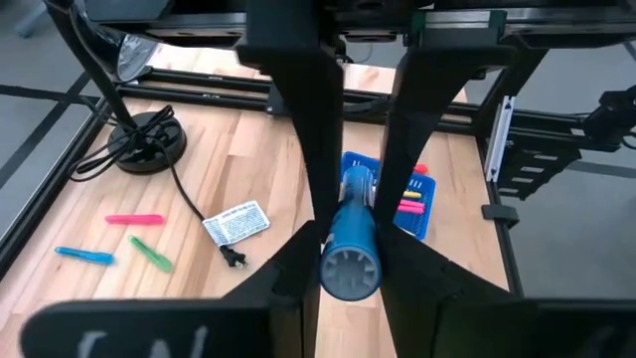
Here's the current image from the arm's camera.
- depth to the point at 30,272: 44.8 centimetres
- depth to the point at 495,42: 9.4 centimetres
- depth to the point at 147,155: 54.0 centimetres
